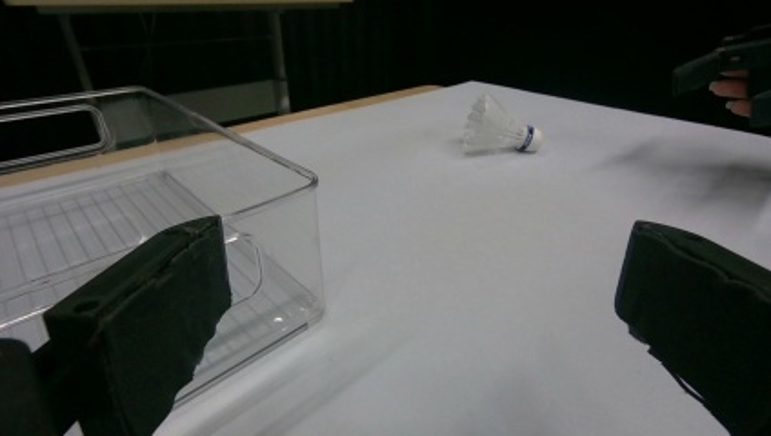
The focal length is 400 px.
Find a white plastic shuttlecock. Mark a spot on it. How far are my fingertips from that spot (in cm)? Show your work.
Where the fingertips would meet: pixel (420, 225), depth: about 11.2 cm
White plastic shuttlecock: pixel (497, 131), depth: about 39.6 cm
Ahead = object depth - fingertip depth = 39.6 - 11.2 = 28.4 cm
Right of the fingertips: about 10.2 cm
Down from the fingertips: about -8.9 cm
Straight-line distance = sqrt(ahead^2 + right^2 + down^2) = sqrt(28.4^2 + 10.2^2 + (-8.9)^2) = 31.5 cm
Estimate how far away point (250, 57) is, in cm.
182.0
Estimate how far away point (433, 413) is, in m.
0.162
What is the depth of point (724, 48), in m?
0.352
